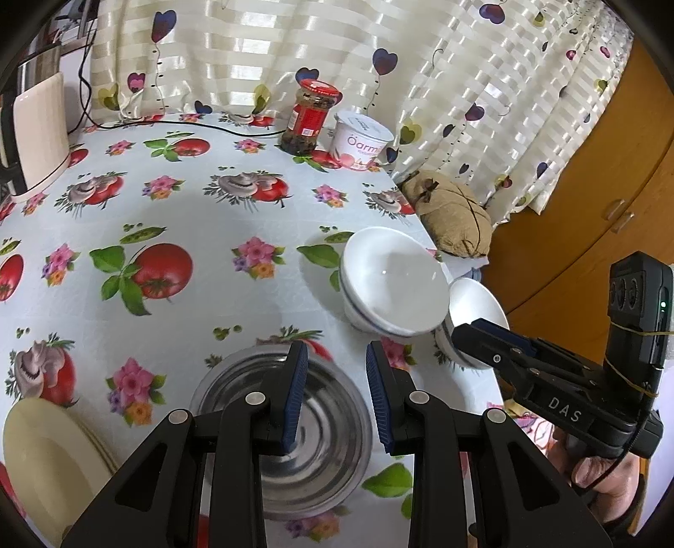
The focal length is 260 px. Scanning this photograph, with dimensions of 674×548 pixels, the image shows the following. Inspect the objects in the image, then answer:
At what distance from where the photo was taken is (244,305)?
0.231m

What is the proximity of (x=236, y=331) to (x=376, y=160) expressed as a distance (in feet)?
1.694

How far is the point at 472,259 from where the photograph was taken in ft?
2.362

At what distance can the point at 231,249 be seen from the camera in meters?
0.260

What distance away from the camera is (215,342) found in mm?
201

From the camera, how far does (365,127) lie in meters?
0.407

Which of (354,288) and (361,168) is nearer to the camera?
(354,288)

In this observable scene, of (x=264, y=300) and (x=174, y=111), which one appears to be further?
(x=174, y=111)

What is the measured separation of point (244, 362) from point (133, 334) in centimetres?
11.3

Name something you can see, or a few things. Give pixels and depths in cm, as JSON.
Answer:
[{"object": "red-lidded jar", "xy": [308, 118], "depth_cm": 35.8}, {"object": "yogurt tub", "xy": [362, 139], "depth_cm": 39.7}, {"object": "single white bowl", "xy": [476, 312], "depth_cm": 29.2}, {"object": "steel bowl", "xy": [324, 441], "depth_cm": 18.3}]

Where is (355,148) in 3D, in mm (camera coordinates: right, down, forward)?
(36, -238, 416)

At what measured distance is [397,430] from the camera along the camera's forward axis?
0.068 metres

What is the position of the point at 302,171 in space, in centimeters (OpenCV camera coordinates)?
(-5.3, -18.2, 39.3)

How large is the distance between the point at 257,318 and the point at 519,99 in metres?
0.903

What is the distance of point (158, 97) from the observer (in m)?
0.315

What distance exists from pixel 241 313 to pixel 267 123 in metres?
0.438

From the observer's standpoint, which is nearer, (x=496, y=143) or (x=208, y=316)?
(x=208, y=316)

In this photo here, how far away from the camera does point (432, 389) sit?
0.252 meters
